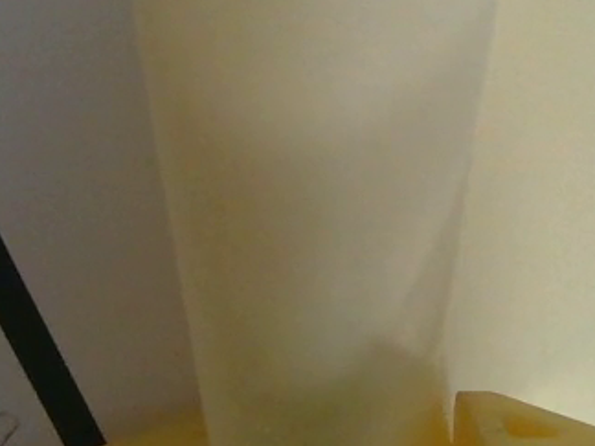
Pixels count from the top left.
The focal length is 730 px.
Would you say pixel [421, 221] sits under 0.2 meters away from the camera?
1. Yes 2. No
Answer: 1
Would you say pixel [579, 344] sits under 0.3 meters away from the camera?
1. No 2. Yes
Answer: 2
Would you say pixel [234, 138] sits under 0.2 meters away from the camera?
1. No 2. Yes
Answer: 2
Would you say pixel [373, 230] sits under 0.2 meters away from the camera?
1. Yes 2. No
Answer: 1
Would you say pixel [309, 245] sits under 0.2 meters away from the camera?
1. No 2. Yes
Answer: 2
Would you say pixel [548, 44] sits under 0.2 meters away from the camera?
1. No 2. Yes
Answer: 2
